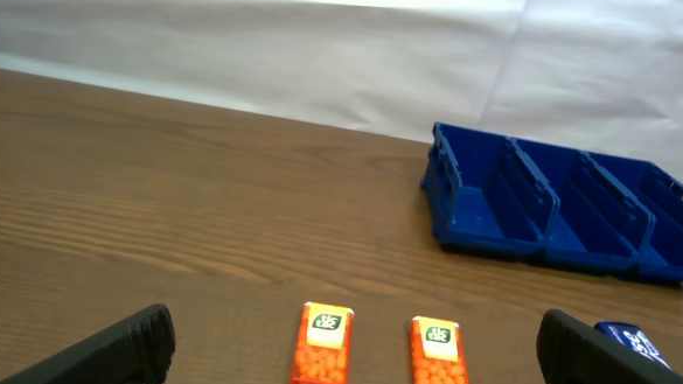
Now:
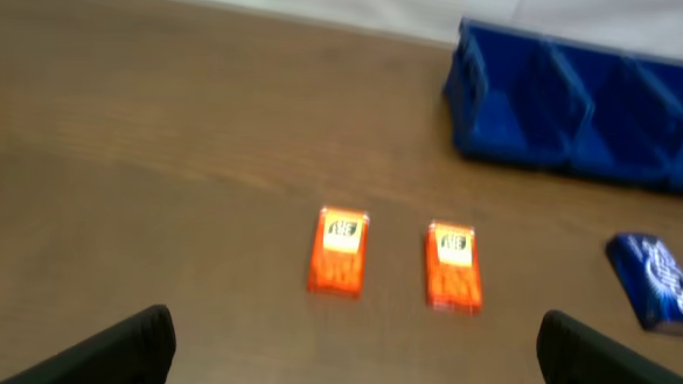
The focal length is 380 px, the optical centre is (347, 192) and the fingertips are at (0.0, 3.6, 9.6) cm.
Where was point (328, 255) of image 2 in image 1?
[311, 350]
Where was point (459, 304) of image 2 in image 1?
out of view
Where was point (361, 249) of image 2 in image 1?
[345, 343]
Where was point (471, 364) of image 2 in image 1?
out of view
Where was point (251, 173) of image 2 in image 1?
[236, 266]
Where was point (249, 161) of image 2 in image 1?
[234, 254]
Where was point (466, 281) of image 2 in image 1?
[453, 377]
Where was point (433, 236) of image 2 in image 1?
[418, 329]
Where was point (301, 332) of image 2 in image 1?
out of view
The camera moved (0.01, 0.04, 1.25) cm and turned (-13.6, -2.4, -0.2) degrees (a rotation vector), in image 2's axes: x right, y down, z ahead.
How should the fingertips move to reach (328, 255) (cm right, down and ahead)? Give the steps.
Match in image 1: (311, 350)
Lens distortion: small
Corrected for the turn = (311, 350) rotated by (13.6, 2.4, 0.2) degrees = (329, 252)
Disparity in y = 252 − 255 = -3 px, too small to triangulate
Estimated depth ≈ 26.9 cm
Right of the camera = (x − centre x) × depth ÷ focal length = (328 − 347) × 26.9 ÷ 380 = -1.3 cm
Down from the camera = (y − centre y) × depth ÷ focal length = (255 − 192) × 26.9 ÷ 380 = 4.5 cm
Offset = (right, down, depth) − fingertips = (-1.3, 4.5, 26.9) − (0.0, 3.6, 9.6) = (-1.3, 0.9, 17.3) cm
Between the fingers? no
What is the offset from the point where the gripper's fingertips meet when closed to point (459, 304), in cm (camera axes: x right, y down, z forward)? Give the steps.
Match in image 1: out of view, so can't triangulate
Estimated depth ≈ 26.2 cm
Right of the camera = (x − centre x) × depth ÷ focal length = (459 − 347) × 26.2 ÷ 380 = 7.7 cm
Down from the camera = (y − centre y) × depth ÷ focal length = (304 − 192) × 26.2 ÷ 380 = 7.7 cm
Offset = (right, down, depth) − fingertips = (7.7, 7.7, 26.2) − (0.0, 3.6, 9.6) = (7.7, 4.1, 16.6) cm
Between the fingers? no
